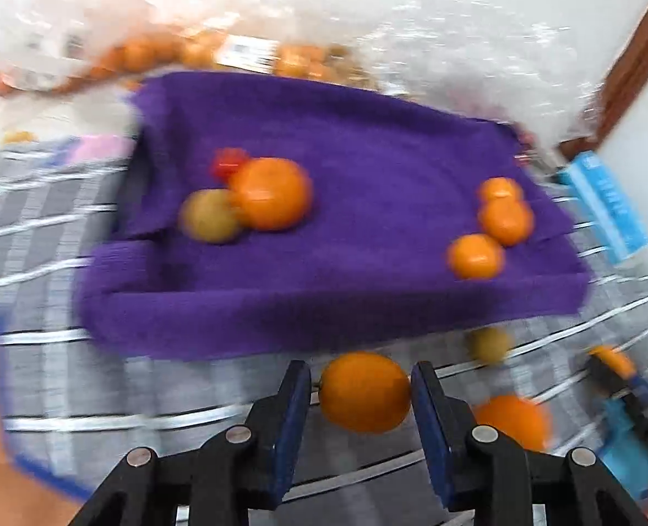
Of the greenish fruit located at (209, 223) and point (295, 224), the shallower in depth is the greenish fruit located at (209, 223).
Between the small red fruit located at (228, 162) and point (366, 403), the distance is 154mm.
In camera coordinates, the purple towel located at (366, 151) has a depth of 270mm.
